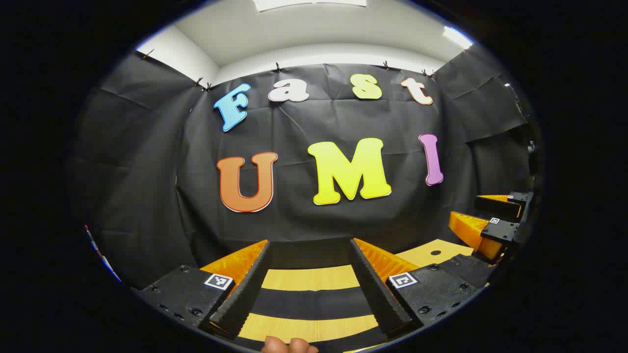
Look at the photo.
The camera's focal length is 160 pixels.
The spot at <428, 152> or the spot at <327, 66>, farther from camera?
the spot at <327, 66>
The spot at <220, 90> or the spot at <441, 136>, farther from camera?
the spot at <220, 90>
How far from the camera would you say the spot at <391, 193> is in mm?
628mm
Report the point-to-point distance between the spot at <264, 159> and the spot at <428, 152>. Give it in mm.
795mm
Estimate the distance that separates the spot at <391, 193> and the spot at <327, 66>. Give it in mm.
926mm
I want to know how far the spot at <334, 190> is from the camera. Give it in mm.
646mm
